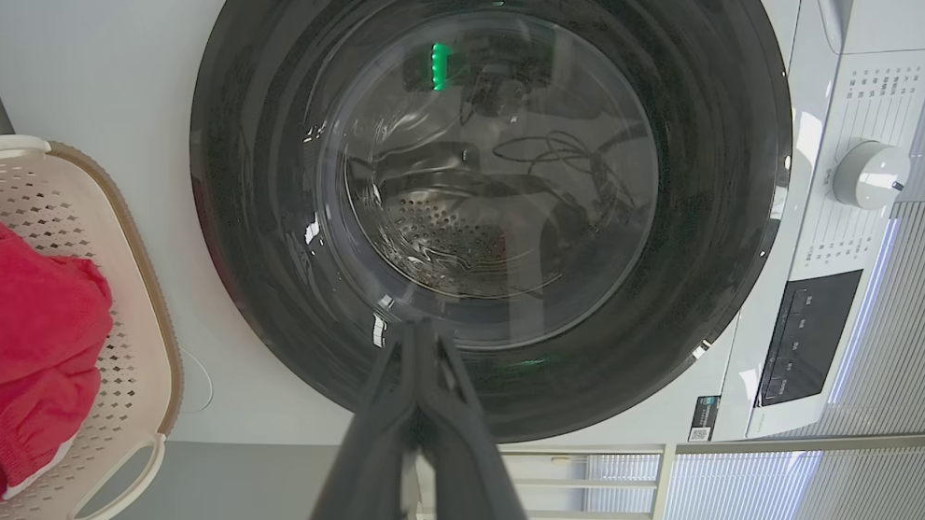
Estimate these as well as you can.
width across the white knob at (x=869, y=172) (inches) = 2
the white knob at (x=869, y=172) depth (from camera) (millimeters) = 316
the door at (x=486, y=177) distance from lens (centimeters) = 40
